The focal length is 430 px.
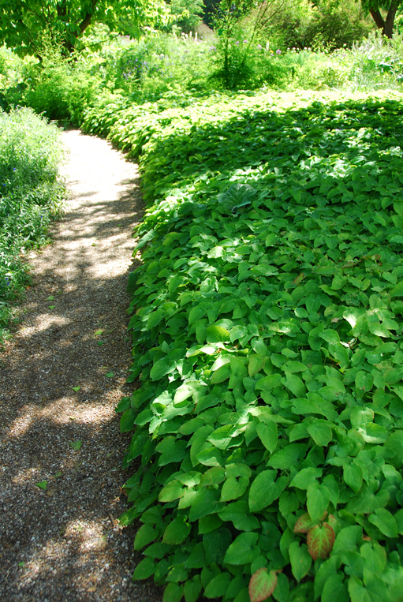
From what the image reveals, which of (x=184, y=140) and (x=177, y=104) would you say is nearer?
(x=184, y=140)

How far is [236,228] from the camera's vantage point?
3331mm

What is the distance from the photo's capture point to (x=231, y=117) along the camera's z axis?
22.3 feet

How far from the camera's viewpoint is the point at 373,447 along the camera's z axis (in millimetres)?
1603

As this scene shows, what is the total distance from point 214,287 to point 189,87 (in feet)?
30.6

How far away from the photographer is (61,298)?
12.1 ft

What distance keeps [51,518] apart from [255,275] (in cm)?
171

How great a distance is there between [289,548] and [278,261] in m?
1.79

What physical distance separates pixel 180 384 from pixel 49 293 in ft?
6.75

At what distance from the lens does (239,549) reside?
4.76 feet

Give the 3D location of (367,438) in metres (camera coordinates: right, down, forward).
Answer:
(0.63, 0.52, 1.63)

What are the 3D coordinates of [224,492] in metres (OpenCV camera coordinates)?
(0.08, 0.69, 1.55)

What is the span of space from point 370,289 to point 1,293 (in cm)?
276

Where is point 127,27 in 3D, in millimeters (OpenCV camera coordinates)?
(-2217, -8184, 12836)

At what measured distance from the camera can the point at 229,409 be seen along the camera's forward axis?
73.7 inches

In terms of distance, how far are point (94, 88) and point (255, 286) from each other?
9413 mm

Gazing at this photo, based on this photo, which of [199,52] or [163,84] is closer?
[163,84]

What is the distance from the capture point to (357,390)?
1.85m

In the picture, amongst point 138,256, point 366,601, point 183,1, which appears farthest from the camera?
point 183,1

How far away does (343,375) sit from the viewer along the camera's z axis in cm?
195

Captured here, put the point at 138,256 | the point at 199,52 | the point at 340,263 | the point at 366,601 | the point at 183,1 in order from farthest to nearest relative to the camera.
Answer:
the point at 183,1 > the point at 199,52 > the point at 138,256 > the point at 340,263 > the point at 366,601

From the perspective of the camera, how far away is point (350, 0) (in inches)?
753
